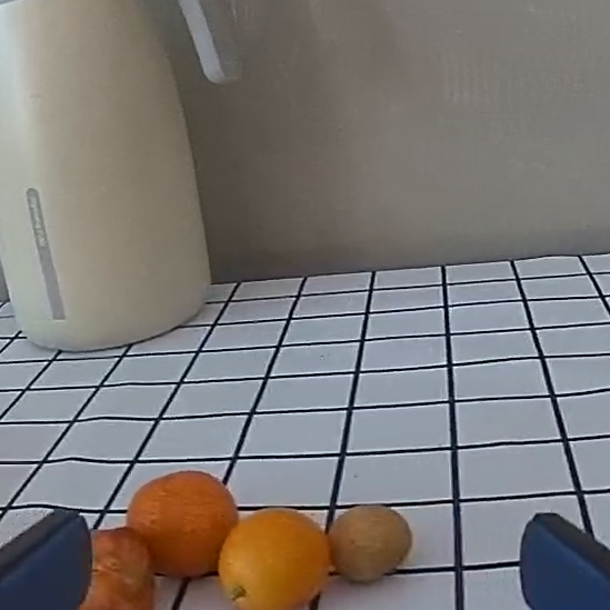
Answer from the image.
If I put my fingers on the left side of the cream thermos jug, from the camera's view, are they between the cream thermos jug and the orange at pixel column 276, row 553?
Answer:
no
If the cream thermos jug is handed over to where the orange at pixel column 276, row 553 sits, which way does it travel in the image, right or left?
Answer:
right
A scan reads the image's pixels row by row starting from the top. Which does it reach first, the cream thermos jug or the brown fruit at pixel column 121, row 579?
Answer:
the cream thermos jug
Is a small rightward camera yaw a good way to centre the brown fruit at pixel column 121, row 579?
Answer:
no
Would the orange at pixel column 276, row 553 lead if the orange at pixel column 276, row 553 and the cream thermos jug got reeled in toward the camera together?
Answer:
yes
